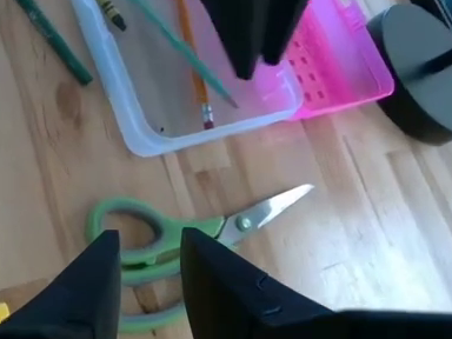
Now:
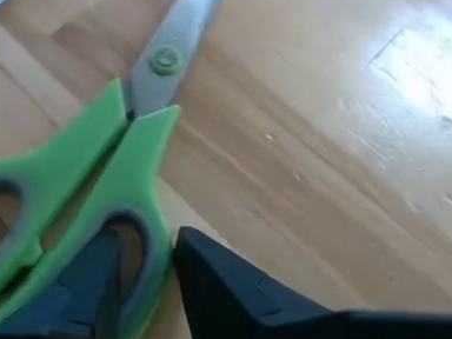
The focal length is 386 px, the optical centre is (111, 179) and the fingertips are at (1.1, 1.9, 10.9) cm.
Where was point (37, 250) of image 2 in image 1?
[153, 260]
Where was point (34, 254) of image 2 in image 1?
[151, 262]
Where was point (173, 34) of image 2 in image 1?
[253, 216]
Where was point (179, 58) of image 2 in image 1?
[251, 227]
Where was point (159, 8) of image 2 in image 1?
[250, 198]
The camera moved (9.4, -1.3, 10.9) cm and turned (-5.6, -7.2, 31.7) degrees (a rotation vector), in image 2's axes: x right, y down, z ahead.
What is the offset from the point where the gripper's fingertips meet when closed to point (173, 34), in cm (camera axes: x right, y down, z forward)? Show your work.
Match in image 1: (253, 216)
Lens distortion: small
Without the rotation = (253, 216) rotated by (5.6, 7.2, -31.7) degrees = (297, 82)
Parallax in x = 297 - 173 = 124 px
Pixels from centre = 297 - 111 = 186 px
Depth = (focal length * move right - pixels from centre * move ahead) / parallax = (386 * 9.4 - 186 * 10.9) / 124 = (3628.4 - 2027.4) / 124 = 1601 / 124 = 12.9 cm
Right of the camera = (x - centre x) * depth / focal length = (173 - 111) * 12.9 / 386 = 2.1 cm
Down from the camera = (y - centre y) * depth / focal length = (34 - 179) * 12.9 / 386 = -4.8 cm
From the fingertips = (right, down, depth) - fingertips = (2.1, -4.8, 12.9) - (1.1, 1.9, 10.9) = (1.0, -6.7, 2.0) cm
Between the fingers? no
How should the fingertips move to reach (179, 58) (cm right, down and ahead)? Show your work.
Match in image 1: (251, 227)
Lens distortion: small
Without the rotation = (251, 227) rotated by (5.6, 7.2, -31.7) degrees = (301, 94)
Parallax in x = 301 - 179 = 122 px
Pixels from centre = 301 - 111 = 190 px
Depth = (focal length * move right - pixels from centre * move ahead) / parallax = (386 * 9.4 - 190 * 10.9) / 122 = (3628.4 - 2071) / 122 = 1557.4 / 122 = 12.8 cm
Right of the camera = (x - centre x) * depth / focal length = (179 - 111) * 12.8 / 386 = 2.3 cm
Down from the camera = (y - centre y) * depth / focal length = (58 - 179) * 12.8 / 386 = -4.0 cm
From the fingertips = (right, down, depth) - fingertips = (2.3, -4.0, 12.8) - (1.1, 1.9, 10.9) = (1.2, -5.9, 1.9) cm
Between the fingers? no
